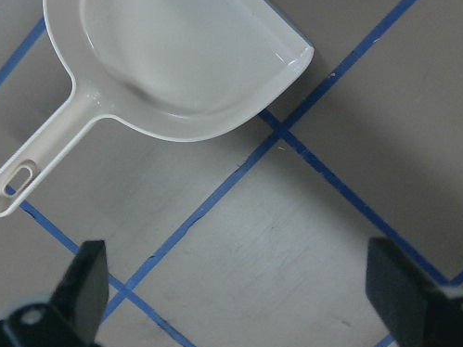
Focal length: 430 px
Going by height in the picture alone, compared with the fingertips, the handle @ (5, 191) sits higher.
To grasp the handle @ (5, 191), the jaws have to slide left.
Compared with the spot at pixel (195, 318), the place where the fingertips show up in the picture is higher.
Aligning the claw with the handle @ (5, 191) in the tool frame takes 181 mm to the left and 47 mm down.
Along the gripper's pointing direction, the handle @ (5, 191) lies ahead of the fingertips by 189 mm.
